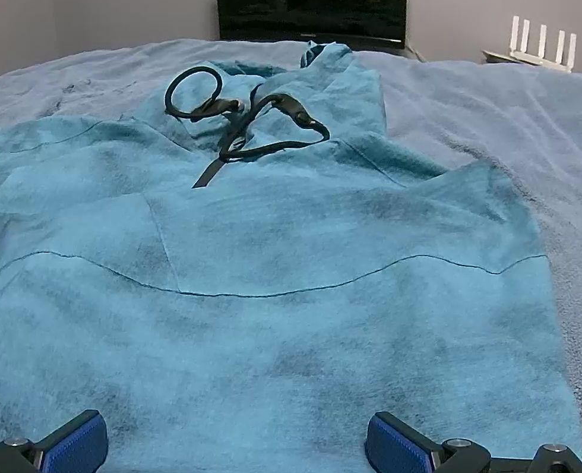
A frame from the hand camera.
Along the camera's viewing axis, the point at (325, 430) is 0.168 metres out.
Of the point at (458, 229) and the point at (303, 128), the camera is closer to the point at (458, 229).
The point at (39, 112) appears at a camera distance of 0.591 metres.
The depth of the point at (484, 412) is 0.170 metres.
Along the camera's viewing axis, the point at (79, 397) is 0.172 metres out.
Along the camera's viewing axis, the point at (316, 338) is 0.213 metres out.
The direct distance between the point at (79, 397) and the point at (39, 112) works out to 0.580 metres.
